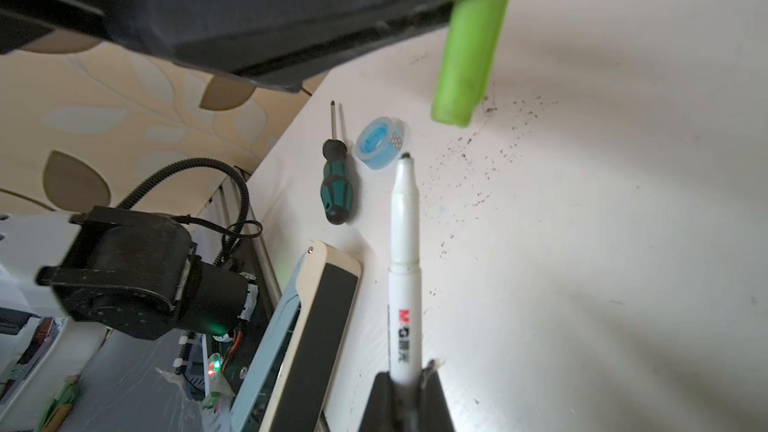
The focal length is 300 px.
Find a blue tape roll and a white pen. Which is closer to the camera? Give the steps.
Blue tape roll: at (380, 140), depth ≈ 32.3 cm
White pen: at (404, 264), depth ≈ 8.4 cm
Depths: 8.4 < 32.3
Answer: white pen
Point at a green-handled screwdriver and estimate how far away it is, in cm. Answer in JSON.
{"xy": [335, 191], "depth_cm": 29.7}
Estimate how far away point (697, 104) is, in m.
0.174
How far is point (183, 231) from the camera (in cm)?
28.1
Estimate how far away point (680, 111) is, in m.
0.177
